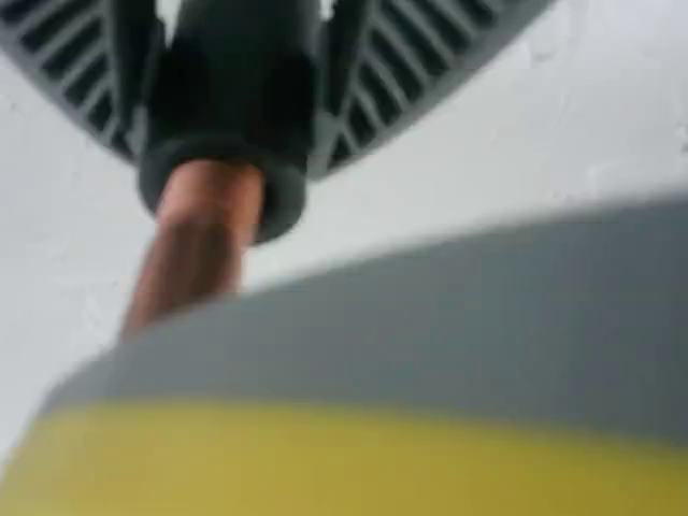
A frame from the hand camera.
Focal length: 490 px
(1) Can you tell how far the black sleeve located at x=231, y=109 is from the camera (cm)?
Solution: ~5.4 centimetres.
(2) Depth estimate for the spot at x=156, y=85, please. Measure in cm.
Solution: ~5.8 centimetres.
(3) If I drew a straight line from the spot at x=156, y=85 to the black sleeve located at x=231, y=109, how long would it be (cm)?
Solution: ~1.1 centimetres.
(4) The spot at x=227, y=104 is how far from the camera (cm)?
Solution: ~5.4 centimetres.
